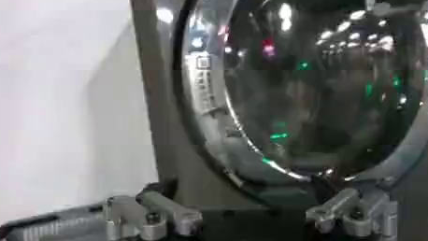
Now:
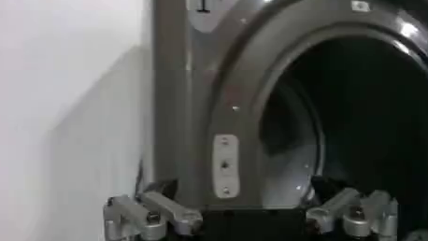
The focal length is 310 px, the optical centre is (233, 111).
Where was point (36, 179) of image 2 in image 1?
[84, 127]
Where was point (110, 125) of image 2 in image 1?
[133, 76]
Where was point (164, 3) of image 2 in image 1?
out of view
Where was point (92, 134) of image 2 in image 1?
[119, 85]
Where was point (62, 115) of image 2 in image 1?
[93, 72]
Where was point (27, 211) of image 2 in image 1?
[82, 152]
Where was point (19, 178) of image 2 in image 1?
[70, 127]
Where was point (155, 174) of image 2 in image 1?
[148, 96]
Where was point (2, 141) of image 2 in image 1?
[51, 99]
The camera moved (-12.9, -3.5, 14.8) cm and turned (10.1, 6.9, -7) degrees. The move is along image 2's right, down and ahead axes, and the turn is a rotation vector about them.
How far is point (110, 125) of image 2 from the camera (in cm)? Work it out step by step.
In image 1: (133, 76)
Lens distortion: small
With the camera's turn undone = (133, 76) rotated by (-10.1, -6.9, 7) degrees = (93, 116)
Shift in x = 93 - 110 = -17 px
Pixels from centre = 93 - 233 = -140 px
Depth = (focal length * move right - pixels from centre * move ahead) / shift = (310 * (-12.9) - (-140) * 14.8) / (-17) = (-3999 - (-2072)) / (-17) = -1927 / (-17) = 113.4 cm
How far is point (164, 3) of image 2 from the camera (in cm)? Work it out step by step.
In image 1: out of view, so can't triangulate
Depth ≈ 43.2 cm
